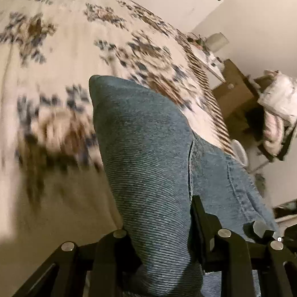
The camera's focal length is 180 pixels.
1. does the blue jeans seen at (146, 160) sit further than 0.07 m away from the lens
yes
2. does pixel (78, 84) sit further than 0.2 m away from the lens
yes
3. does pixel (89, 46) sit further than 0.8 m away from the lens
no
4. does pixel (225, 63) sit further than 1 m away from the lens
yes
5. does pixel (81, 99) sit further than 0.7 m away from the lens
no
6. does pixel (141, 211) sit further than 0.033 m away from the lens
yes
